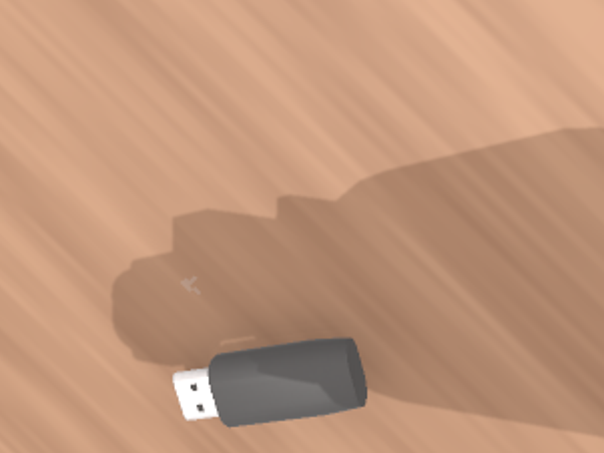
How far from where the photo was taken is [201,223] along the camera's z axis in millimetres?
180

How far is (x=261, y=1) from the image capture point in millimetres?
167

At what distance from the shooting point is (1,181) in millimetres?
185

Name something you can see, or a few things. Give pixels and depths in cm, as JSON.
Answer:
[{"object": "plug", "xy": [275, 383], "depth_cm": 17.7}]

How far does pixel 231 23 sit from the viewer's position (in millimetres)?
169

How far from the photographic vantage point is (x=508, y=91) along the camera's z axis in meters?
0.164

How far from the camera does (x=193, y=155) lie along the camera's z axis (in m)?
0.177
